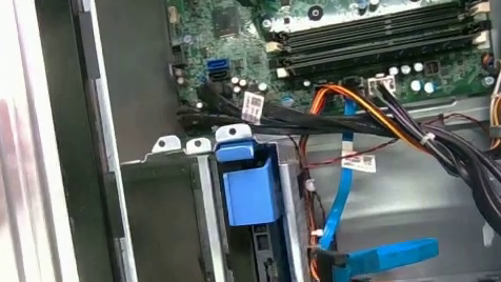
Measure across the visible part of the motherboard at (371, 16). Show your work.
Actual span ≈ 24.9 cm
Edges: (167, 16), (488, 16)
Span in the image = 488 − 167 = 321 px
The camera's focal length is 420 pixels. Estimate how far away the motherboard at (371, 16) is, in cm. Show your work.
Depth = focal length × actual span / span in the image = 420 × 24.9 / 321 = 32.6 cm
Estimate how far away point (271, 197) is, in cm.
19.9
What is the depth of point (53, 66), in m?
0.195
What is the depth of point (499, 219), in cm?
21.6
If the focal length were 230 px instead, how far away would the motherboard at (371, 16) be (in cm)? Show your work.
Depth = focal length × actual span / span in the image = 230 × 24.9 / 321 = 17.8 cm
